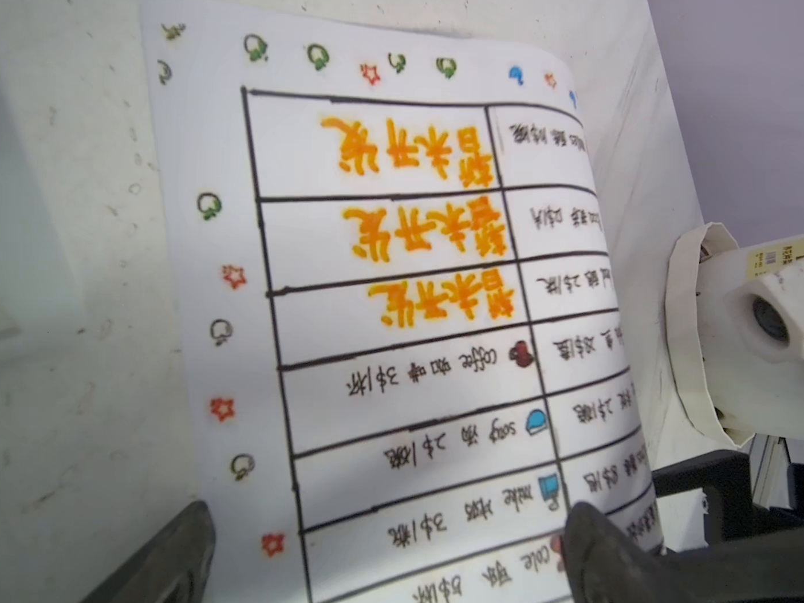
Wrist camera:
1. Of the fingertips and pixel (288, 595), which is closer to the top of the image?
the fingertips
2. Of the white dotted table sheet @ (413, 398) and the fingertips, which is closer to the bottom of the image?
the fingertips
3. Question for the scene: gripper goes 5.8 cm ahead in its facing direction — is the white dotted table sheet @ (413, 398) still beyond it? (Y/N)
N
